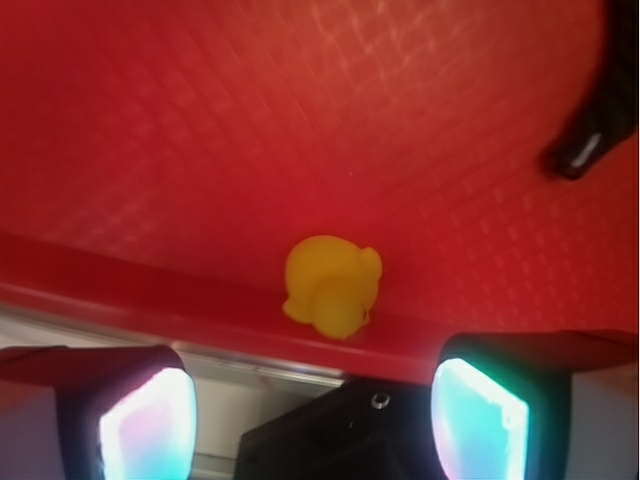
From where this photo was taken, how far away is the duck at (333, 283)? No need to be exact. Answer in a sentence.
I'd say 99mm.
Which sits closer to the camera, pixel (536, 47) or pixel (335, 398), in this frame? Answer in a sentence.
I'd say pixel (536, 47).
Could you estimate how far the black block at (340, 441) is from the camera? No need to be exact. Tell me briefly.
Around 124mm.
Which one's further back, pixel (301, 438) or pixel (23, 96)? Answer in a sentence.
The more distant is pixel (301, 438).
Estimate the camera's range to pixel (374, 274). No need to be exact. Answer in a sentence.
It's about 106mm away.
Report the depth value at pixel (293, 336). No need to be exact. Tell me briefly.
Around 109mm.
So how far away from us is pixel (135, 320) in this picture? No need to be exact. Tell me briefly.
Close to 105mm.
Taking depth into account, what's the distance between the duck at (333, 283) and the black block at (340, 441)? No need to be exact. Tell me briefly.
Somewhere around 69mm.
